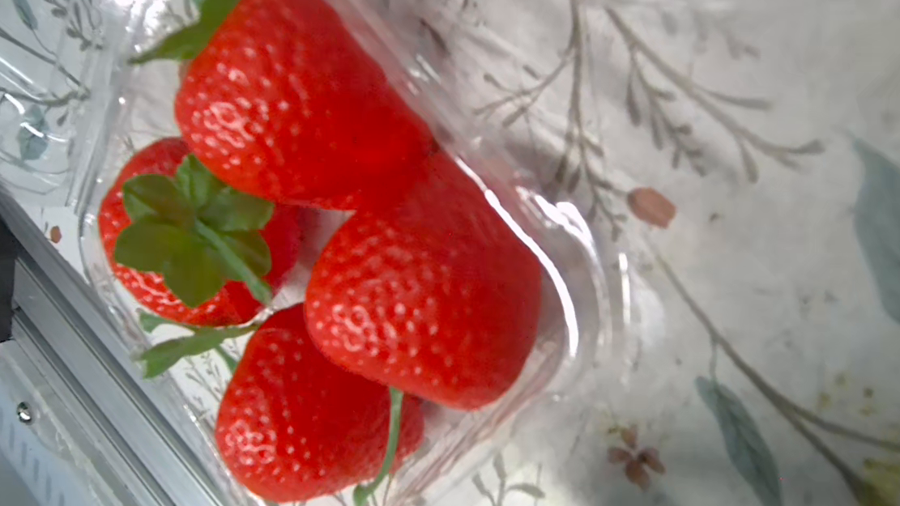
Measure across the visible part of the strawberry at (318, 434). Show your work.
Physical size: about 3.4 cm
Edge pixels: (237, 367), (370, 477)
Apparent size = sqrt((370 - 237)^2 + (477 - 367)^2) = 173 px
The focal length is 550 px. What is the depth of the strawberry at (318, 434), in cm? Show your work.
Depth = focal length * physical size / apparent size = 550 * 3.4 / 173 = 10.8 cm
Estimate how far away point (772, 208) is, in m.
0.085
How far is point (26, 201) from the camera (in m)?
0.206
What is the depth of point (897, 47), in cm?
7.4
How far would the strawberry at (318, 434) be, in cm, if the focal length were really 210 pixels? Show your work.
Depth = focal length * physical size / apparent size = 210 * 3.4 / 173 = 4.1 cm
